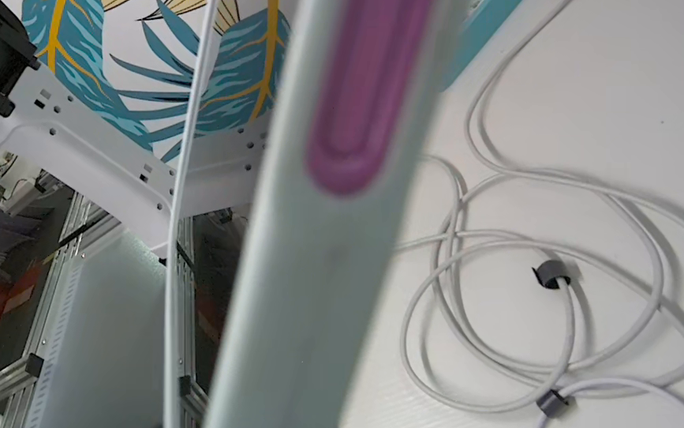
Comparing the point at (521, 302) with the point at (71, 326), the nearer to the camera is the point at (521, 302).
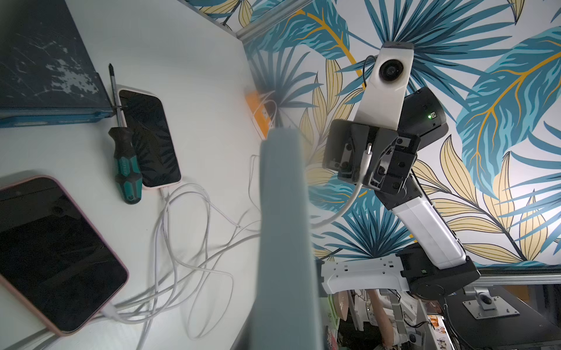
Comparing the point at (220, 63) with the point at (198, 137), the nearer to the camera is the point at (198, 137).
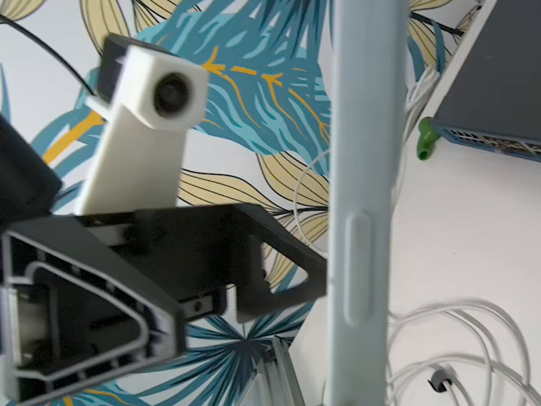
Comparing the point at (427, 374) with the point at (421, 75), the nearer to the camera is the point at (427, 374).
